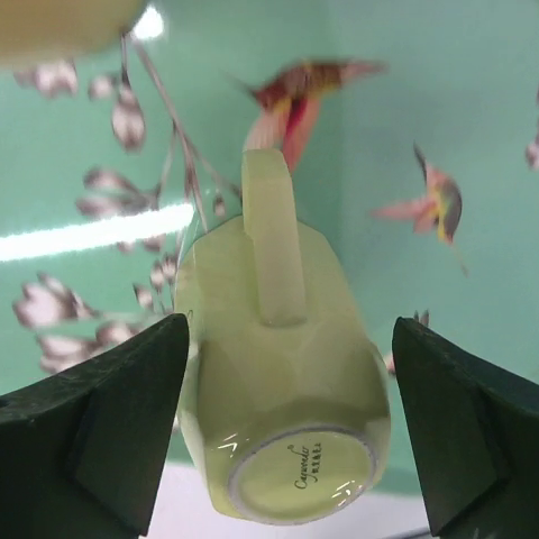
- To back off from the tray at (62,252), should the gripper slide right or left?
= right
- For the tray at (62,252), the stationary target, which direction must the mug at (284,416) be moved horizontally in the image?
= left
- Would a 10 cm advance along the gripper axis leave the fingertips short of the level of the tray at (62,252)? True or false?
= false
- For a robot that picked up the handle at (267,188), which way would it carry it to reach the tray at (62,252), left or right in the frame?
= left
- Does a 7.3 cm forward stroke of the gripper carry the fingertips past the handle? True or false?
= true
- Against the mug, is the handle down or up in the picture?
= up
